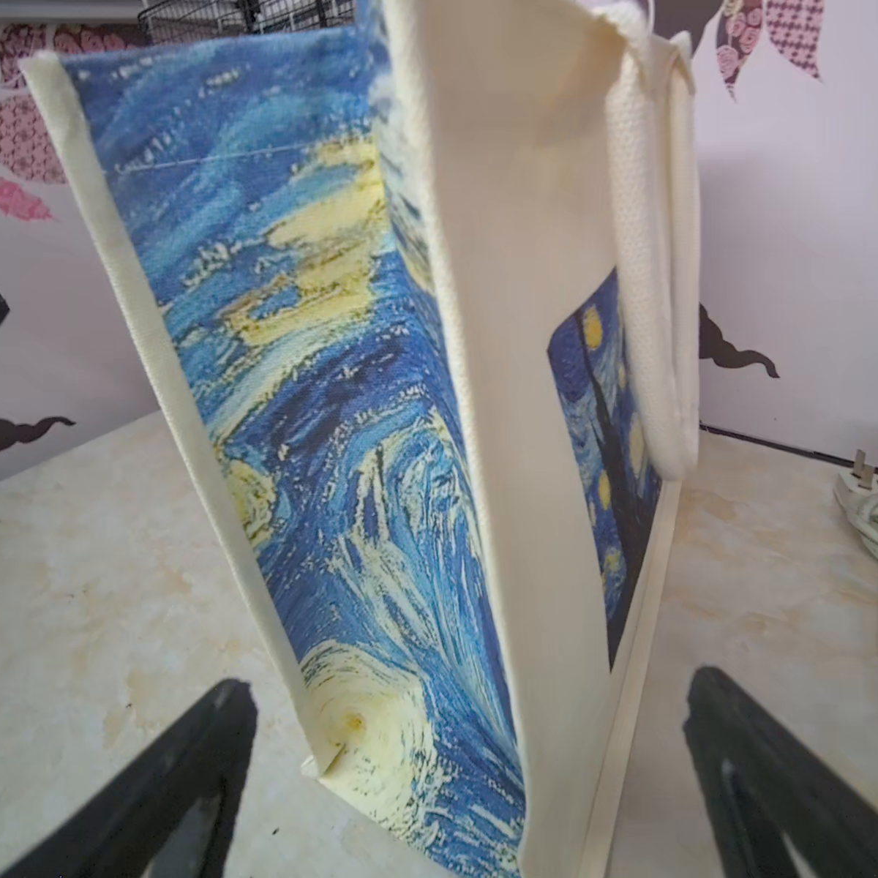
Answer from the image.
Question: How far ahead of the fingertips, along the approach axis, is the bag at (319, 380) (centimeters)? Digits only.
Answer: 9.7

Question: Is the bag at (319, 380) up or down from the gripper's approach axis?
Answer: up

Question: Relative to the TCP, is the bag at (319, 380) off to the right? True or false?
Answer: false

